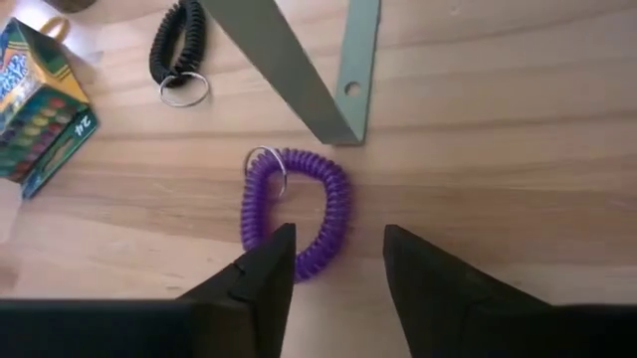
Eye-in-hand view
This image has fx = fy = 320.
Which way could the purple coil seen at (x=304, y=162) slide in the image and risk hitting the black coil seen at (x=184, y=18), right or left?
Answer:
left
Tapping the purple coil seen at (x=304, y=162) on its right side as the camera sees it: will that move the purple coil seen at (x=304, y=162) away from the black coil seen at (x=184, y=18)?
Answer:
no
Towing the purple coil seen at (x=304, y=162) and the black coil seen at (x=184, y=18) away from the lens together, is the purple coil seen at (x=304, y=162) the trailing one?
Answer:
yes
If the purple coil seen at (x=304, y=162) and the black coil seen at (x=184, y=18) swapped places, would the purple coil seen at (x=304, y=162) end up farther from the camera than it is now?
Answer:
yes
